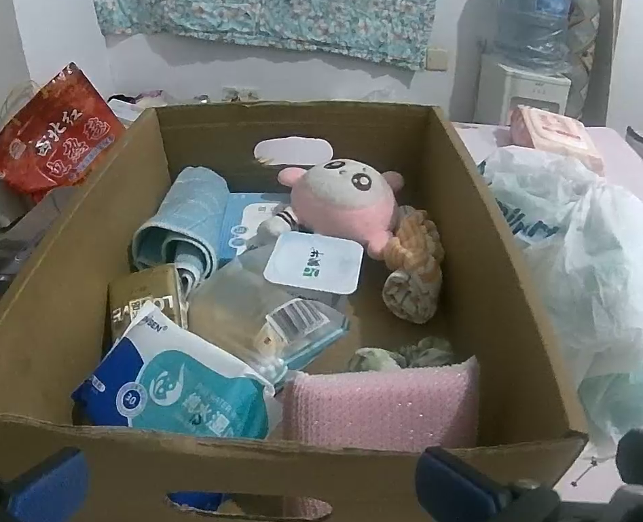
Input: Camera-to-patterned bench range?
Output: not in the image
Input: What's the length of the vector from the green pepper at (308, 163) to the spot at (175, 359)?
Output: green pepper not found
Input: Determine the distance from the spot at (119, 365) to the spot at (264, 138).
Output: about 0.288 m
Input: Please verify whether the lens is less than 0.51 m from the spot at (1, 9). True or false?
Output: false
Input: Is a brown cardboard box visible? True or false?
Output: true
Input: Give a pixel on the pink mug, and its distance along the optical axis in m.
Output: not found
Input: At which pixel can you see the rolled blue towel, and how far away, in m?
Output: (180, 225), 0.384 m
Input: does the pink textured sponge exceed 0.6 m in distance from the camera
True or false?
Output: false
